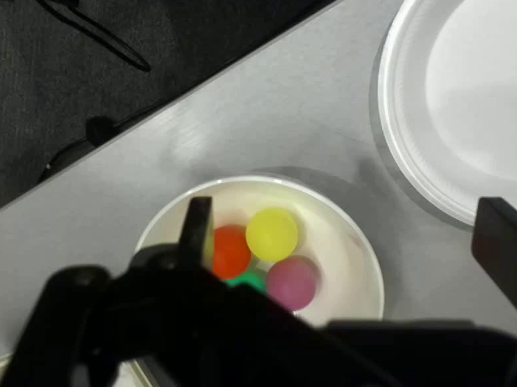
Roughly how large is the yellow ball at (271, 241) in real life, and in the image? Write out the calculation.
Physical size ≈ 3.9 cm
Edges: (271, 208), (271, 261)
Size in the image = 261 - 208 = 53 px
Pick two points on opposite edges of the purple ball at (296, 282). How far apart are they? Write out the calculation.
Physical size ≈ 3.8 cm
Edges: (273, 265), (314, 296)
Size in the image = √((314 - 273)² + (296 - 265)²) = 51 px
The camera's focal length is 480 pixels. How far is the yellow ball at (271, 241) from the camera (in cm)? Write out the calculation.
Depth = focal length × physical size / size in the image = 480 × 3.9 / 53 = 35.3 cm
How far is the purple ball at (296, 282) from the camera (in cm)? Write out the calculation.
Depth = focal length × physical size / size in the image = 480 × 3.8 / 51 = 35.8 cm
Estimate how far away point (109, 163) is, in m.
0.401
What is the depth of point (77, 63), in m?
1.175
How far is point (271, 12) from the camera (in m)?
1.110
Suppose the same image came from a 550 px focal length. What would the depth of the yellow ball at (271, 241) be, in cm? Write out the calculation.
Depth = focal length × physical size / size in the image = 550 × 3.9 / 53 = 40.5 cm
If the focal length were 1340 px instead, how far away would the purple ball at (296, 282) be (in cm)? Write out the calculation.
Depth = focal length × physical size / size in the image = 1340 × 3.8 / 51 = 99.8 cm
